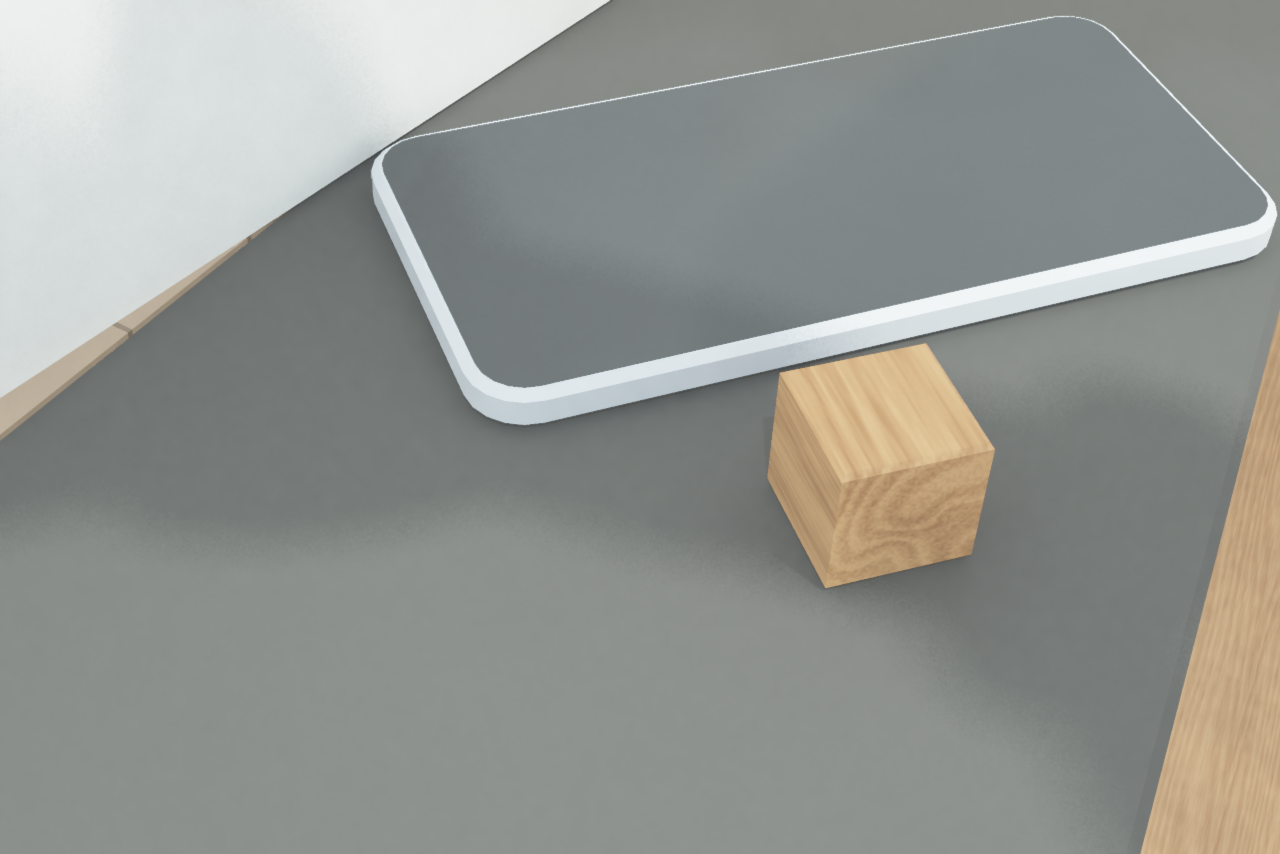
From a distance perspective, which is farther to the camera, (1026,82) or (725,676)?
(1026,82)

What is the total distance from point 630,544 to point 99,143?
0.108 meters

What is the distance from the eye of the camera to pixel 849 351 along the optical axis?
35.9cm

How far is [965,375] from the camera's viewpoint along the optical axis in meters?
0.355

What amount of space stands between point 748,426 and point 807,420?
3.4cm

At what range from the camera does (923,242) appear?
0.368m

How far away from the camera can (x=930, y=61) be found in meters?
0.411

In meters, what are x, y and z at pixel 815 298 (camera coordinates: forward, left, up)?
(0.356, -0.031, 0.022)

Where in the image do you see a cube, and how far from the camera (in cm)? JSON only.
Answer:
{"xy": [878, 464], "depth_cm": 30.3}

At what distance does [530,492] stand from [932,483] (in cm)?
6.6

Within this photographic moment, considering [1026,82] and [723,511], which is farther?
[1026,82]

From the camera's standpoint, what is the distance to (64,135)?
32.4 cm

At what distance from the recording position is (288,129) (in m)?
0.368

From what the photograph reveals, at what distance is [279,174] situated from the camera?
37.2cm

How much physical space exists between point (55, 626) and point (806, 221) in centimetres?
15.0

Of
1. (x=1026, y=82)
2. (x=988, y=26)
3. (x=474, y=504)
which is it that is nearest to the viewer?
(x=474, y=504)

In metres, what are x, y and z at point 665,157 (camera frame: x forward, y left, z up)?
(0.384, -0.005, 0.051)

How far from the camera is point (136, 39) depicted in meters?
0.327
